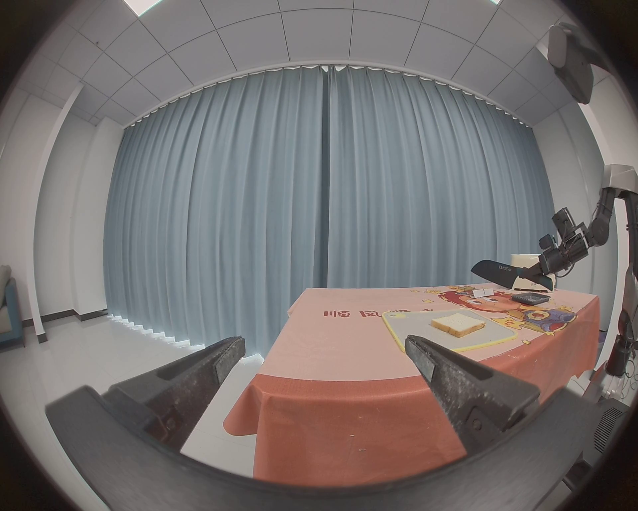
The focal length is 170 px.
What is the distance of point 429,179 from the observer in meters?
1.185

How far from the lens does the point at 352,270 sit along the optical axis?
1.222 meters

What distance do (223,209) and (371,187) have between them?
116.6cm

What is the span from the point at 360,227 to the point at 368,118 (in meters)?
0.988

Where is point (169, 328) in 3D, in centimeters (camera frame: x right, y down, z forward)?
(-146.0, 73.5, 129.8)

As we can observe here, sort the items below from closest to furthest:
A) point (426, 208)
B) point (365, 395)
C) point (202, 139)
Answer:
1. point (365, 395)
2. point (426, 208)
3. point (202, 139)

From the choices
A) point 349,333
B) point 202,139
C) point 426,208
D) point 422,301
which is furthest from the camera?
point 202,139

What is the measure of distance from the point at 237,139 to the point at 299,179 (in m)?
0.732

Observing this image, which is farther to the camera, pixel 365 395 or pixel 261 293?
pixel 261 293

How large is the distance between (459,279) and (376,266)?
30.35 inches

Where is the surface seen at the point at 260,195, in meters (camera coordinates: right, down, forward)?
(-0.438, -0.446, 1.258)

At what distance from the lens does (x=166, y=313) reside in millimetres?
1298

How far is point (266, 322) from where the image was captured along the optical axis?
1253 mm

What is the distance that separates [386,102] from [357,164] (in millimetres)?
794

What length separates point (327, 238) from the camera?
3.966 feet

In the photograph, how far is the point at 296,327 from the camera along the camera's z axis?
1.104 ft

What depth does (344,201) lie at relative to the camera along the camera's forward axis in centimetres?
123.1

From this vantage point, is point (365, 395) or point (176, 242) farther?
point (176, 242)

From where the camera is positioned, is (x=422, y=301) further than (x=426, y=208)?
No

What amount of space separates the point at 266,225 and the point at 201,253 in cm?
62.0

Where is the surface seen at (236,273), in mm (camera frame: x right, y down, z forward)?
(-626, 151, 1264)

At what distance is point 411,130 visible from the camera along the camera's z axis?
47.26 inches

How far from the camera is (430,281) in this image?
119.0 centimetres
